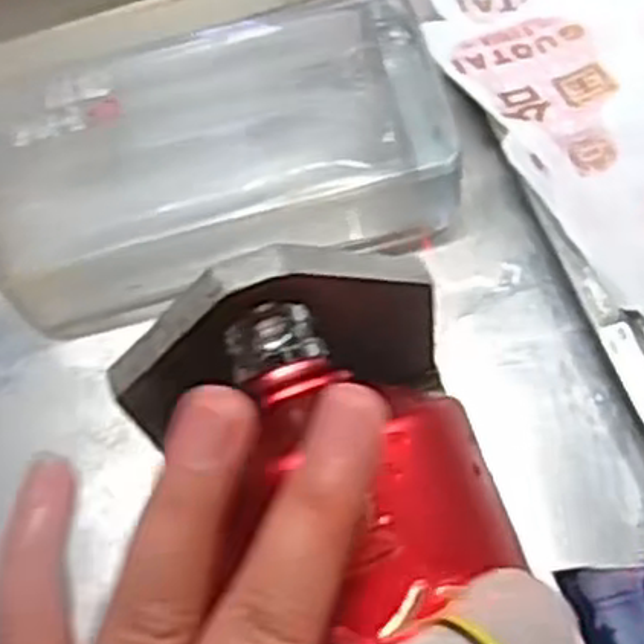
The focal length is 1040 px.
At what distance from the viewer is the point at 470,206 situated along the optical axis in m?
0.416

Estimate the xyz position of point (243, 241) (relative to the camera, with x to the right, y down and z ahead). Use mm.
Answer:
(-29, -30, 389)

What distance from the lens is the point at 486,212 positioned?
1.355ft

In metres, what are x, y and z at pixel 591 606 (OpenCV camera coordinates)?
(0.064, 0.067, 0.248)

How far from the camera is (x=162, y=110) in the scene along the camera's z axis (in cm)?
39.3

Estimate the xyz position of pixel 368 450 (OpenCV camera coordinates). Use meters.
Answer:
(0.010, 0.026, 0.212)

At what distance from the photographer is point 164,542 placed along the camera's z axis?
0.210 meters

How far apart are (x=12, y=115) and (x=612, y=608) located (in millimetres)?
275

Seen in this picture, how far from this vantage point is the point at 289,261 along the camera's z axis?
270mm

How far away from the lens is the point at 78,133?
1.269 ft

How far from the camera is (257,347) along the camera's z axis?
0.274m

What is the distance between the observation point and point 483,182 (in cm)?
41.9

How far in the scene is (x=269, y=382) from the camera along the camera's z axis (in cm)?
27.1
